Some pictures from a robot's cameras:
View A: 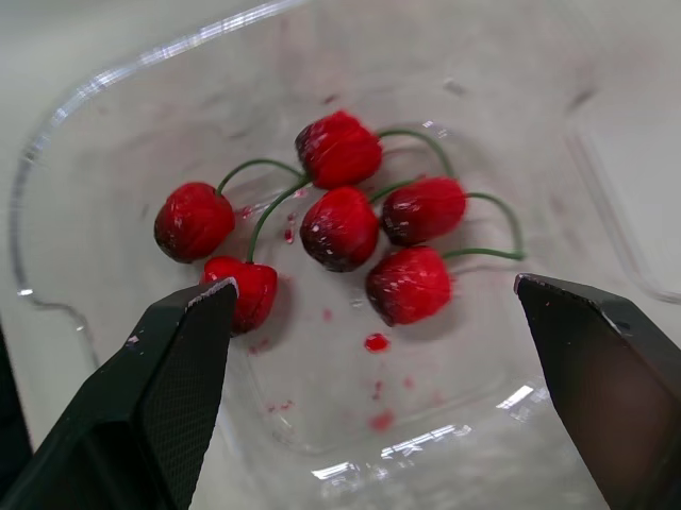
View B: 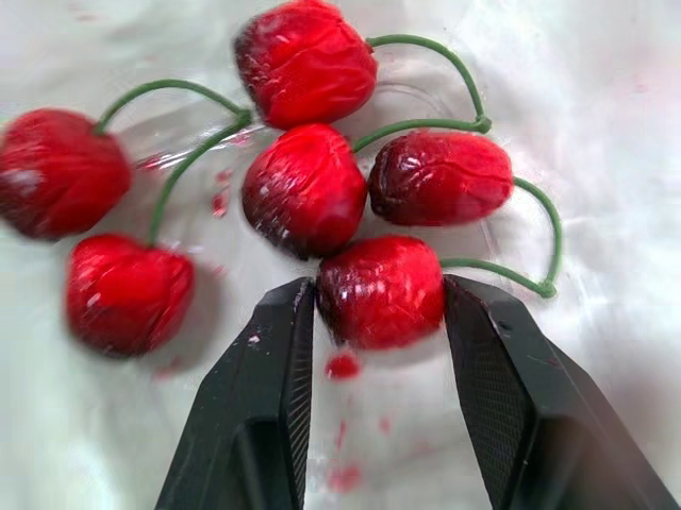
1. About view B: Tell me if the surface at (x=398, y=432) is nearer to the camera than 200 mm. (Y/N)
Y
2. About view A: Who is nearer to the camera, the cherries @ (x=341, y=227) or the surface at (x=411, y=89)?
Looks like the cherries @ (x=341, y=227).
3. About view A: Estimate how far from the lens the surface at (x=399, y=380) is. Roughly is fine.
Its depth is about 161 mm.
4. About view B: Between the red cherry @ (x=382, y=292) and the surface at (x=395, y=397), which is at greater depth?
I think the surface at (x=395, y=397).
